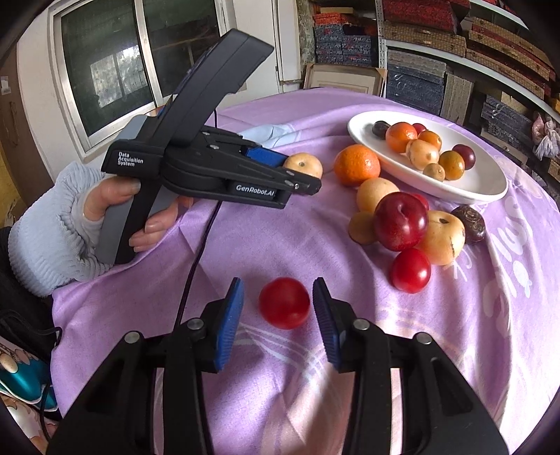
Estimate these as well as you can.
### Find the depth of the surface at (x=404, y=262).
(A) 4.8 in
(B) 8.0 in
(A) 4.8 in

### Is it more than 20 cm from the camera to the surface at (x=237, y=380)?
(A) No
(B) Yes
(A) No

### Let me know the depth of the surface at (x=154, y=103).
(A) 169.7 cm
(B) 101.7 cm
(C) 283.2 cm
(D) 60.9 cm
(B) 101.7 cm

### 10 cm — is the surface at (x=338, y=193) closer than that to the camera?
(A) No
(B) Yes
(A) No

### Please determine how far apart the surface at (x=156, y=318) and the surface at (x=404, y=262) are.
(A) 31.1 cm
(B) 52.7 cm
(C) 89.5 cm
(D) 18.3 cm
(D) 18.3 cm

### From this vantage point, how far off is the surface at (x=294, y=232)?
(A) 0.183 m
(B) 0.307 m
(A) 0.183 m

